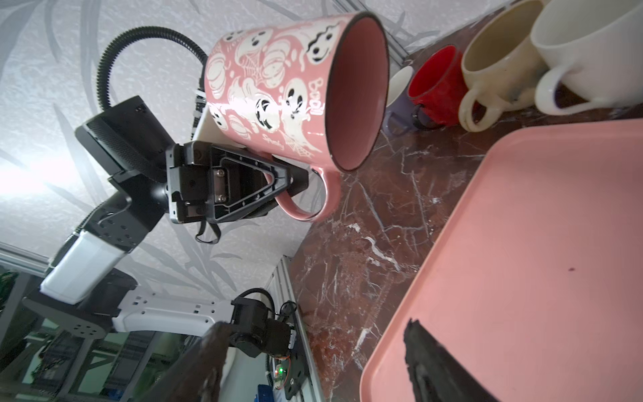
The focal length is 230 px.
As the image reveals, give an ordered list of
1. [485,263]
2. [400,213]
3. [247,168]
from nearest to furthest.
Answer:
[247,168] < [485,263] < [400,213]

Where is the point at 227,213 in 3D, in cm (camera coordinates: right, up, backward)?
(-7.6, -0.9, -20.1)

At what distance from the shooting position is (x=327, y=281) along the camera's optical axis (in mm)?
502

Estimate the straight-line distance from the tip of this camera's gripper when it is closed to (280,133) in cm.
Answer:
10.9

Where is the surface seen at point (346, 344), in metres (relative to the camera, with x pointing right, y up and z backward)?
(0.055, -0.220, -0.376)

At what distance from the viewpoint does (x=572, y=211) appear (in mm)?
209

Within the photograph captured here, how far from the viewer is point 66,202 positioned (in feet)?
1.996

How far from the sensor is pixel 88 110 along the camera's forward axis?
572mm

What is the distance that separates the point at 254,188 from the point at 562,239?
0.948 ft

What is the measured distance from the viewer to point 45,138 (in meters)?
0.564

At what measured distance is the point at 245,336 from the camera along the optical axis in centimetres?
42.9

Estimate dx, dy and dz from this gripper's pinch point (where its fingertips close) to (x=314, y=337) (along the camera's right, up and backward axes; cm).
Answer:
(0.4, -20.3, -36.1)

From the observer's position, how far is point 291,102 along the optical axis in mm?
133

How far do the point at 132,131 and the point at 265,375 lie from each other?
1.794ft

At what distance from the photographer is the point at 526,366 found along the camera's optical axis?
0.625 feet

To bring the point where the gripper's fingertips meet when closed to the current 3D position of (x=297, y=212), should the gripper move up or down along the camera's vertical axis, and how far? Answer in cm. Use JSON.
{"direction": "up", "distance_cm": 4.3}

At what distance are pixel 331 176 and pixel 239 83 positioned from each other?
84mm

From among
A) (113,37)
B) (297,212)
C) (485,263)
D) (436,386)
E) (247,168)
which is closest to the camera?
(436,386)

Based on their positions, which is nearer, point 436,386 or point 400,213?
point 436,386

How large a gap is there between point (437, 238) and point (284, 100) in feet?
0.939

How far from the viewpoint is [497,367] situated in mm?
205

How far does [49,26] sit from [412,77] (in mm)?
805

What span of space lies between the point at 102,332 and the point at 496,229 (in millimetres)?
584

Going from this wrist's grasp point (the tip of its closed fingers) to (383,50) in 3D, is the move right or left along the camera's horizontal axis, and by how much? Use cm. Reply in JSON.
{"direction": "right", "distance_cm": 4.9}

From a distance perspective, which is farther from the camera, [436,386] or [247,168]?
[247,168]

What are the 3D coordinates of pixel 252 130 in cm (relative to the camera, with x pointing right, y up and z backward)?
(-4.3, 4.8, -16.2)
